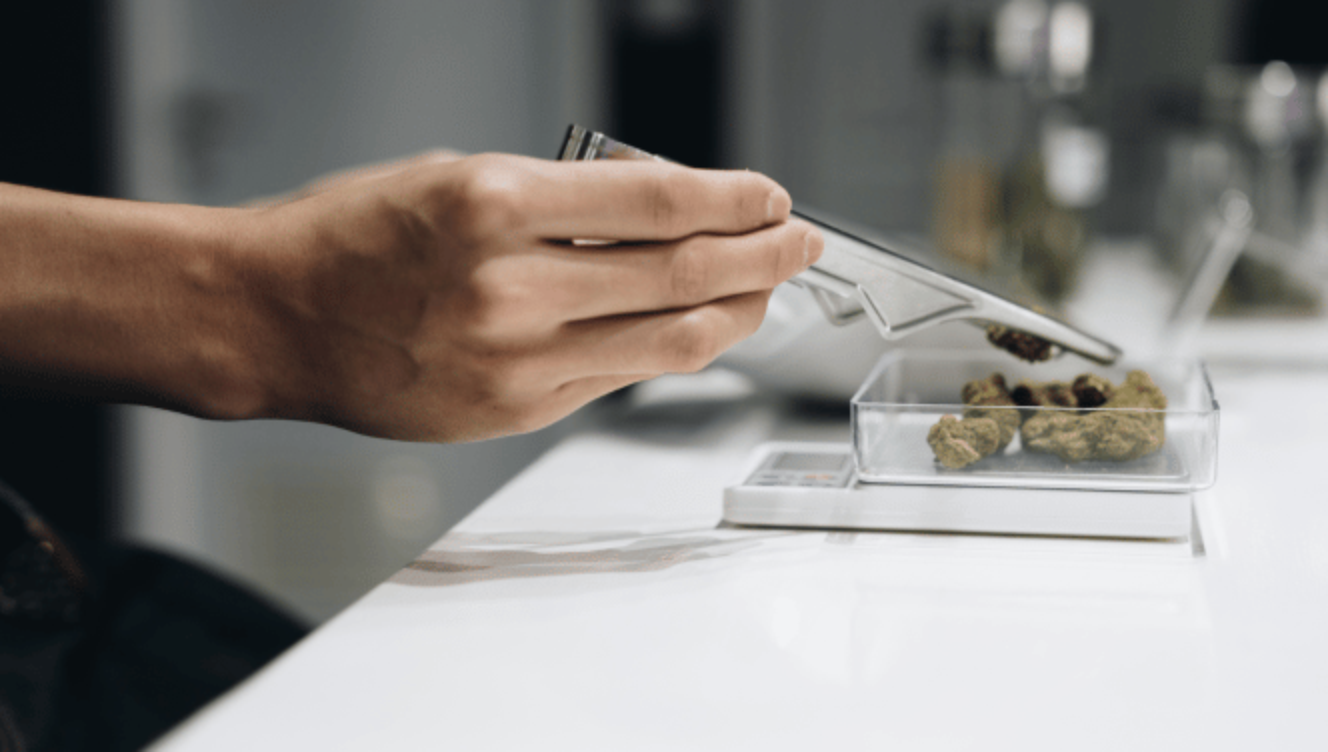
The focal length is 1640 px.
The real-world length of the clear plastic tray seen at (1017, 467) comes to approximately 4.1 inches.
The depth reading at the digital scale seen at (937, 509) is 18.1 inches.
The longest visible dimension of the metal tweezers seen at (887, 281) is 6.6 inches.
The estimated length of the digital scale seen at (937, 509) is 5.1 inches.
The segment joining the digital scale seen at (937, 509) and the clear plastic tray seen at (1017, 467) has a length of 1.0 inches.
